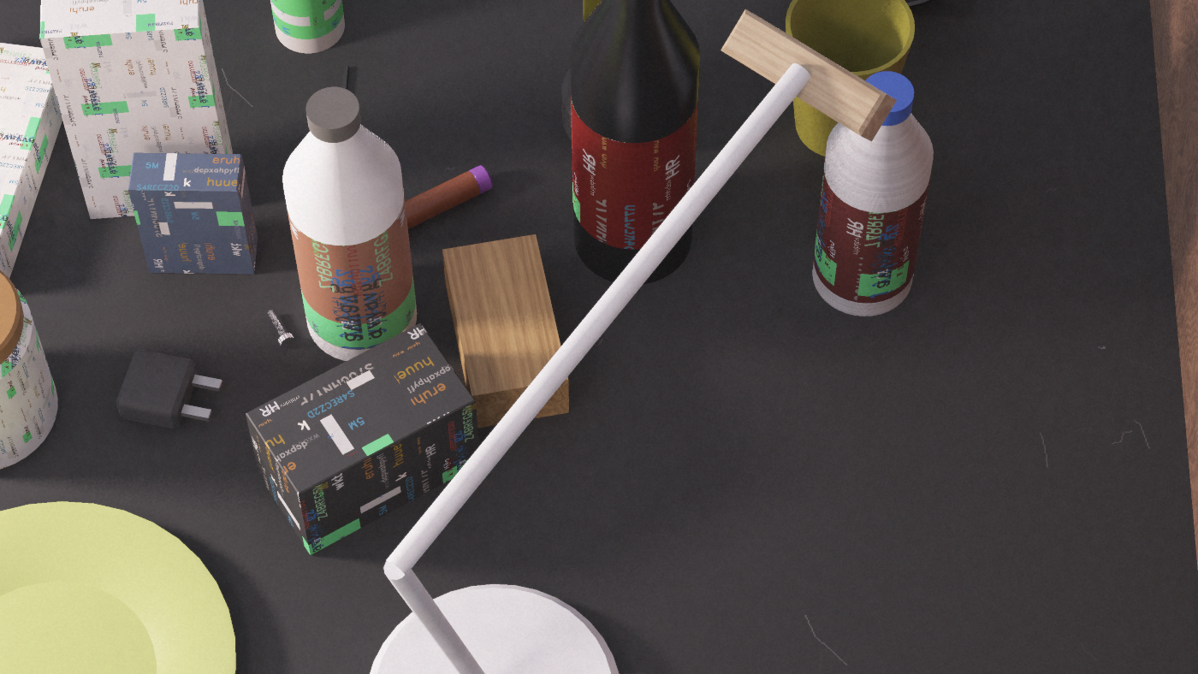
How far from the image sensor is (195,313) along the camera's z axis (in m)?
1.703

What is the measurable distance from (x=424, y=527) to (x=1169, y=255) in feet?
2.060

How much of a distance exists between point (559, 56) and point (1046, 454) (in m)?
0.432

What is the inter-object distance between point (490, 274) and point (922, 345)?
27.3 centimetres

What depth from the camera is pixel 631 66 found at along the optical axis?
1543 millimetres

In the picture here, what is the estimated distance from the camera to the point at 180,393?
1.648 metres

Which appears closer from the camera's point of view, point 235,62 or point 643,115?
point 643,115

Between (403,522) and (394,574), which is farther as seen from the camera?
(403,522)

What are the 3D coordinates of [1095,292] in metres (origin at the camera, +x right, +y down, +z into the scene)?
(0.315, -0.028, 1.709)

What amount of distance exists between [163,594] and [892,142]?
1.648 ft

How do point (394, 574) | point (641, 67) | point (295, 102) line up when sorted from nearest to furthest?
point (394, 574) → point (641, 67) → point (295, 102)

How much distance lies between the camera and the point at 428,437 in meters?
1.582

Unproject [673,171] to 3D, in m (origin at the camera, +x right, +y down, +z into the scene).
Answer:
(0.045, -0.100, 1.624)

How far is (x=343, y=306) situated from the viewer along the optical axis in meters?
1.630

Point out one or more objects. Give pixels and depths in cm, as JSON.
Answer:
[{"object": "box", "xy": [364, 437], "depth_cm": 156.6}, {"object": "block", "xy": [502, 323], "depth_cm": 165.2}]

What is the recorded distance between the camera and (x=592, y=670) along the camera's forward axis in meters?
1.548

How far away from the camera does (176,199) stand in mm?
1651

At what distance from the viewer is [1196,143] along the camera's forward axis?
5.423 feet
